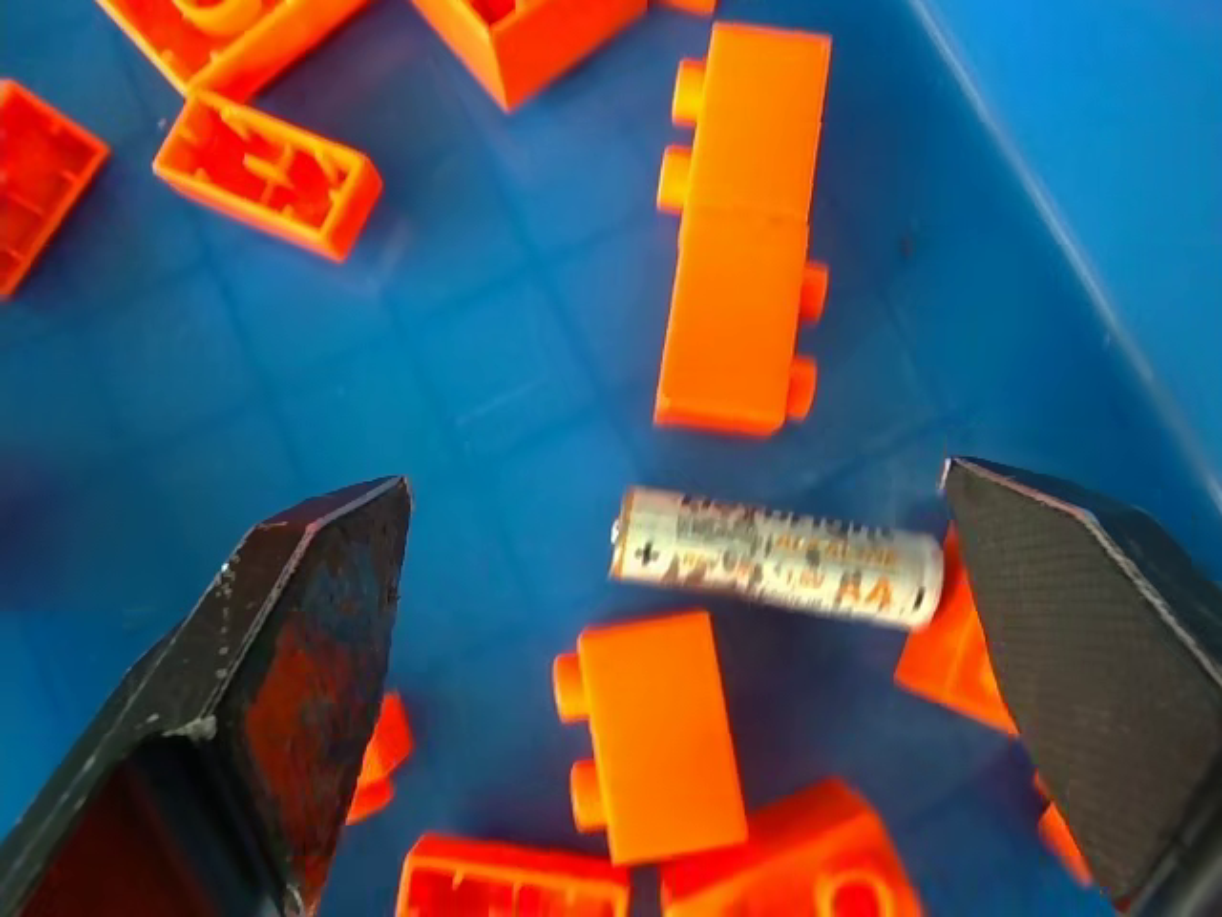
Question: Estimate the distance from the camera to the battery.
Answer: It's about 0.106 metres away.

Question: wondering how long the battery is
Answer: Approximately 0.047 metres.

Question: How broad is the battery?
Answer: The battery: about 0.013 metres.

